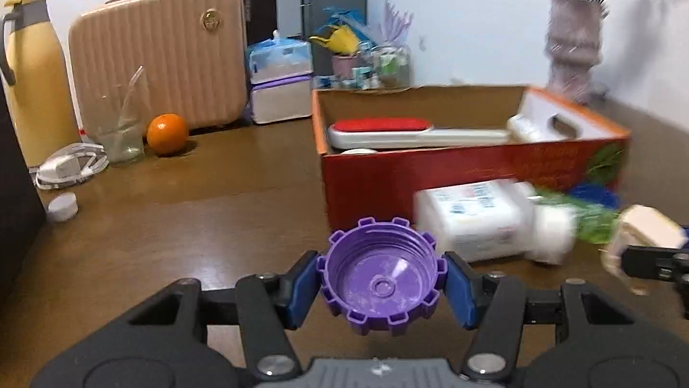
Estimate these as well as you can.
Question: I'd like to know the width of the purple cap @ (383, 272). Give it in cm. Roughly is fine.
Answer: 5

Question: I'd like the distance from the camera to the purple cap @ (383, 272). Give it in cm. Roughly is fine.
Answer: 15

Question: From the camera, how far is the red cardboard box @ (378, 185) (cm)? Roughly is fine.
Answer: 29

